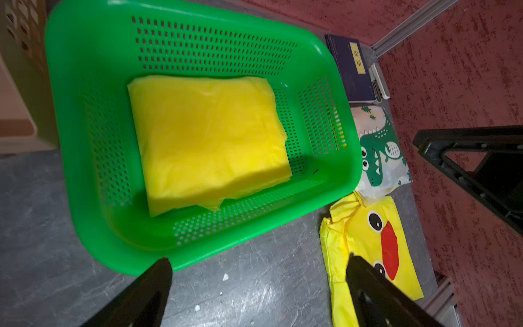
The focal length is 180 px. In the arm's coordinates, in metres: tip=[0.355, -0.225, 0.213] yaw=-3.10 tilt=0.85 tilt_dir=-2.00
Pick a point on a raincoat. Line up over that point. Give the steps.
Raincoat: at (206, 138)
Going straight down, the gripper lands at: (213, 242)
Error right in the picture ≈ -0.002 m
Error up in the picture ≈ 0.125 m
Picture right, in the arm's axes = (cos(yaw), sin(yaw)) = (cos(-3.10), sin(-3.10)) = (-0.999, -0.042)
Picture up, in the arm's axes = (-sin(yaw), cos(yaw)) = (0.042, -0.999)
Move = error right × picture right + error up × picture up = -0.002 × (-0.999, -0.042) + 0.125 × (0.042, -0.999) = (0.007, -0.125) m
Goal = tip + move = (0.355, -0.225) + (0.007, -0.125) = (0.362, -0.350) m
Distance to move = √(0.007² + (-0.125)²) = 0.125 m
Lined up already (within 0.02 m)? 0.125 ≥ 0.02, so no
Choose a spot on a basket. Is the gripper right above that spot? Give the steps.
Basket: at (85, 56)
Going straight down, the gripper lands at: (213, 242)
Error right in the picture ≈ -0.130 m
Error up in the picture ≈ 0.161 m
Picture right, in the arm's axes = (cos(yaw), sin(yaw)) = (cos(-3.10), sin(-3.10)) = (-0.999, -0.042)
Picture up, in the arm's axes = (-sin(yaw), cos(yaw)) = (0.042, -0.999)
Move = error right × picture right + error up × picture up = -0.130 × (-0.999, -0.042) + 0.161 × (0.042, -0.999) = (0.137, -0.155) m
Goal = tip + move = (0.355, -0.225) + (0.137, -0.155) = (0.492, -0.380) m
Distance to move = √(0.137² + (-0.155)²) = 0.207 m
Lined up (within 0.02 m)? 0.207 ≥ 0.02, so no
